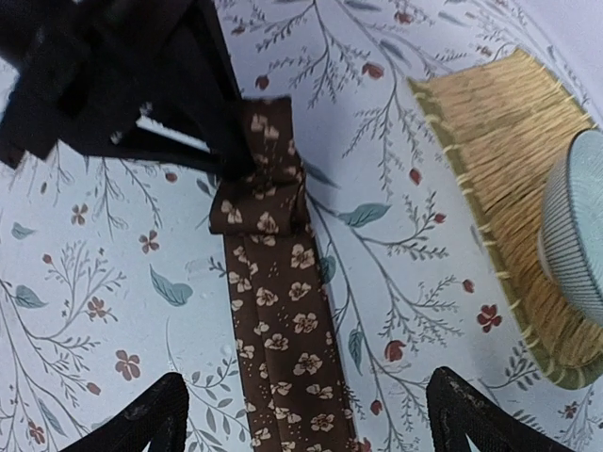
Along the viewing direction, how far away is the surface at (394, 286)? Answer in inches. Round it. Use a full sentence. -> The estimated depth of the surface at (394, 286) from the camera is 6 inches.
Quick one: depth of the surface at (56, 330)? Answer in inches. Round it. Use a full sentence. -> The z-distance from the camera to the surface at (56, 330) is 6 inches.
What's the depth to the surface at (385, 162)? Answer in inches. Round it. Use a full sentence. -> The camera's distance to the surface at (385, 162) comes out to 7 inches.
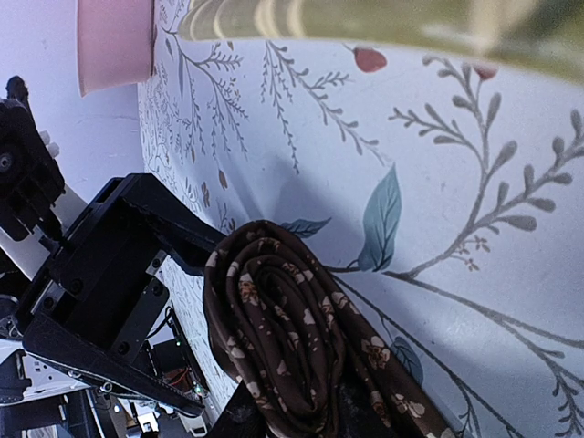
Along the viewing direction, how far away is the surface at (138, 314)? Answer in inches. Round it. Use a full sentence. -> The estimated depth of the surface at (138, 314) from the camera is 6 inches.
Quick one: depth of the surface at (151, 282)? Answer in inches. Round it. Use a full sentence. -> The z-distance from the camera to the surface at (151, 282) is 6 inches.
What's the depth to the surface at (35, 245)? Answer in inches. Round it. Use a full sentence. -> The camera's distance to the surface at (35, 245) comes out to 5 inches.
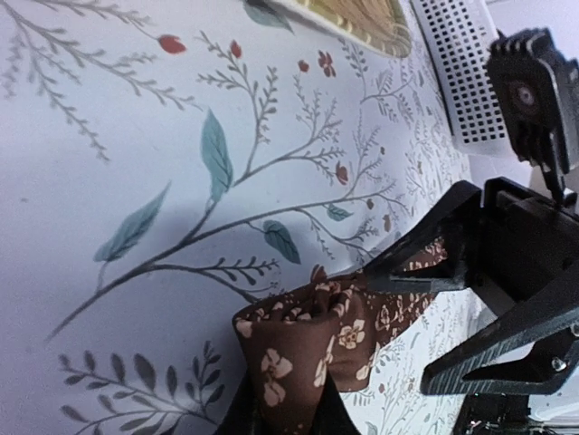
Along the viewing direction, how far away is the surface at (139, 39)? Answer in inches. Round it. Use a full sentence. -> The estimated depth of the surface at (139, 39) from the camera is 3 inches.
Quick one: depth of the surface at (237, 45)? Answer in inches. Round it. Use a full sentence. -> The z-distance from the camera to the surface at (237, 45) is 4 inches.
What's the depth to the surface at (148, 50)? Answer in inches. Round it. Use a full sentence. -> The camera's distance to the surface at (148, 50) comes out to 3 inches.
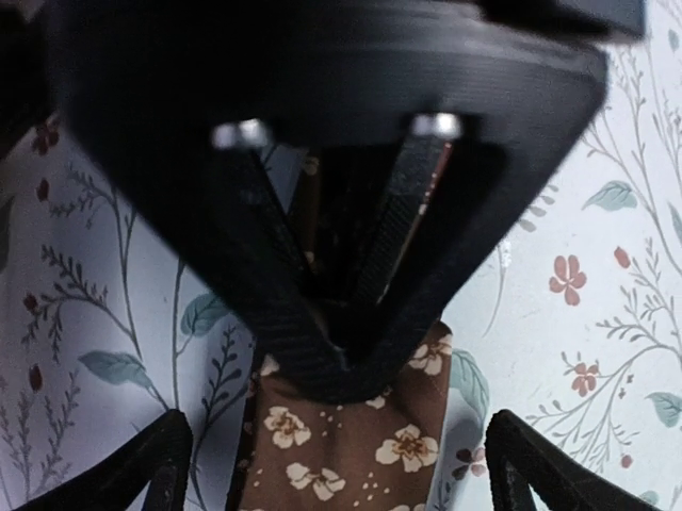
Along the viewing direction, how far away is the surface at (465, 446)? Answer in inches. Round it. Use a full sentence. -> The estimated depth of the surface at (465, 446) from the camera is 4 inches.
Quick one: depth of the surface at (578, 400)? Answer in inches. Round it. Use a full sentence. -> The z-distance from the camera to the surface at (578, 400) is 4 inches.
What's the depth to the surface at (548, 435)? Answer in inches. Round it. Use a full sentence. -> The camera's distance to the surface at (548, 435) comes out to 4 inches.
